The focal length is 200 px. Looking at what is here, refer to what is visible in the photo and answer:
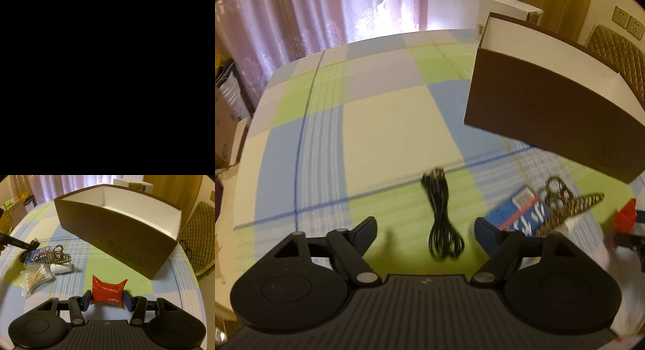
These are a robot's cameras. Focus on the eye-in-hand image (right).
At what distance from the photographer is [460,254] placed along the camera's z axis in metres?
0.188

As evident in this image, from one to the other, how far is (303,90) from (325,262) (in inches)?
13.30

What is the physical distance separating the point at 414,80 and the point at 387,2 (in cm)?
112.8

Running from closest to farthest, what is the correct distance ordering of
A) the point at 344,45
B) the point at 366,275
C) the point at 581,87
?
the point at 366,275 → the point at 581,87 → the point at 344,45

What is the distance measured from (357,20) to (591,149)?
1412 mm

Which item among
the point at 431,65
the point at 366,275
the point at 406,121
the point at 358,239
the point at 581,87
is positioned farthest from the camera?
the point at 431,65

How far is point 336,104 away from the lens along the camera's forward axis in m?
0.300

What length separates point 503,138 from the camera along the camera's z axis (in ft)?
0.884

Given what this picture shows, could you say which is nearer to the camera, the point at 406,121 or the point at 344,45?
the point at 406,121

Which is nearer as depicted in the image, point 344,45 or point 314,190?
point 314,190

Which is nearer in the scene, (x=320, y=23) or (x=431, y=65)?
(x=431, y=65)

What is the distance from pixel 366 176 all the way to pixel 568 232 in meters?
0.243

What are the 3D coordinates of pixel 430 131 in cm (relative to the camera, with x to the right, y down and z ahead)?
(0.5, -5.5, 27.2)

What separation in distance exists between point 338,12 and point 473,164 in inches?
52.44

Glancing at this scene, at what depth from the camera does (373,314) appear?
43mm

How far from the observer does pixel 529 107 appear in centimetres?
21.5

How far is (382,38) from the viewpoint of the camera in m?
0.453

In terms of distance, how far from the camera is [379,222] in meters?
0.203

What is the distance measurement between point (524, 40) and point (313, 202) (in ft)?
1.591

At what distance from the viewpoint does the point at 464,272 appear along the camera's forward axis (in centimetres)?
17.7

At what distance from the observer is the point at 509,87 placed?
7.97 inches

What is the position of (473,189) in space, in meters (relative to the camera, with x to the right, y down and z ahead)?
(0.053, 0.020, 0.228)

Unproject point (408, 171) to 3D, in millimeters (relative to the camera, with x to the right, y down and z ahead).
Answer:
(-23, 0, 237)
